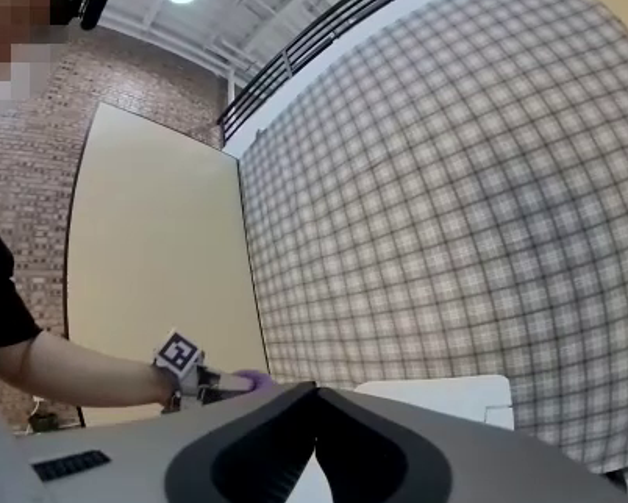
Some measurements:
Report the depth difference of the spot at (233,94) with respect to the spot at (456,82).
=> Approx. 284.0 centimetres.
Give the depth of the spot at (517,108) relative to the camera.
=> Approx. 50.4 centimetres.
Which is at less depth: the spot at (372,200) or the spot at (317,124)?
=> The spot at (372,200).
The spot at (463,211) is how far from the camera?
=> Approx. 60.4 centimetres.
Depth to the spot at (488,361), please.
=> Approx. 51.9 centimetres.
